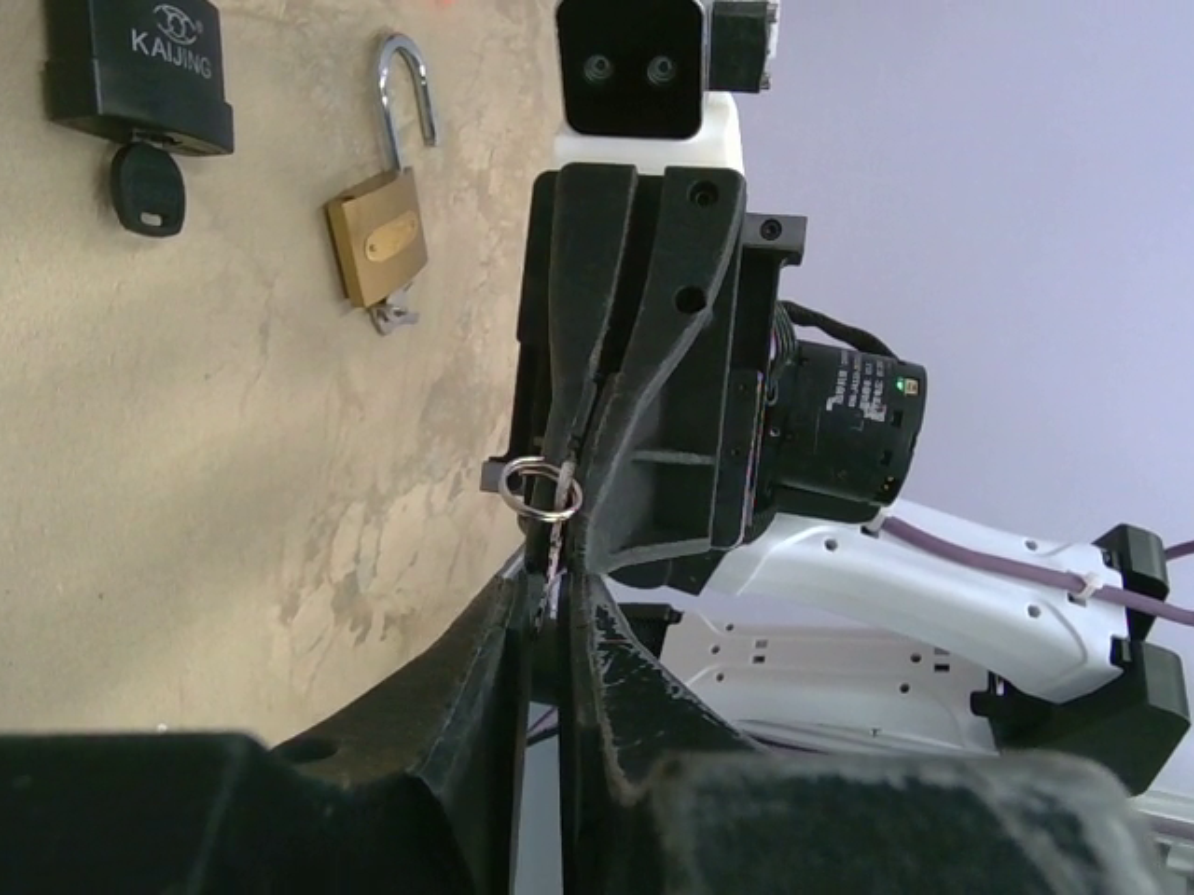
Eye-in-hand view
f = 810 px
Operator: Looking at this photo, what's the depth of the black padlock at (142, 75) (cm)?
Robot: It's about 23.8 centimeters away.
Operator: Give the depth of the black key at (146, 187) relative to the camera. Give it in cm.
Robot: That's 25.3 centimeters.
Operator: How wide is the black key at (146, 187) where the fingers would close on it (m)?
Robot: Looks like 0.025 meters.
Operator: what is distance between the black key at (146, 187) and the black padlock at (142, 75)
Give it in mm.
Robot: Roughly 33 millimeters.
